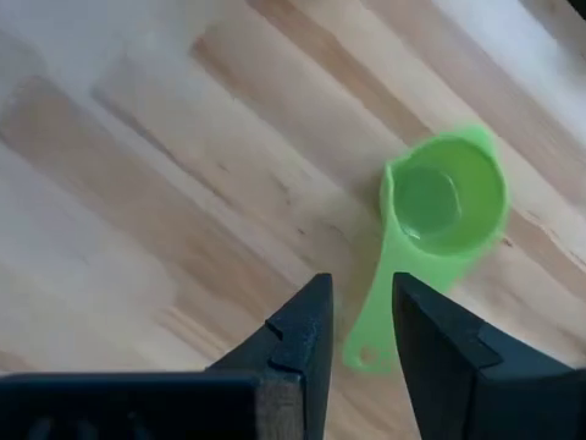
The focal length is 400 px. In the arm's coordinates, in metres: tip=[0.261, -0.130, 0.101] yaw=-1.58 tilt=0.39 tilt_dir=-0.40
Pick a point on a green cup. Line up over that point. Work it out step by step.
Green cup: pixel (442, 193)
Spot straight below the gripper: (316, 254)
Gap right in the image ≈ 0.071 m
Gap up in the image ≈ 0.035 m
Image right, in the arm's axes = (cos(yaw), sin(yaw)) = (cos(-1.58), sin(-1.58)) = (-0.009, -1.000)
Image up, in the arm's axes = (-sin(yaw), cos(yaw)) = (1.000, -0.009)
Move = gap right · image right + gap up · image up = 0.071 · (-0.009, -1.000) + 0.035 · (1.000, -0.009) = (0.034, -0.071) m
New position = tip + move = (0.261, -0.130) + (0.034, -0.071) = (0.295, -0.201) m
Distance to move = √(0.034² + (-0.071)²) = 0.079 m
Lined up before the move (within 0.02 m)? 0.079 ≥ 0.02, so no
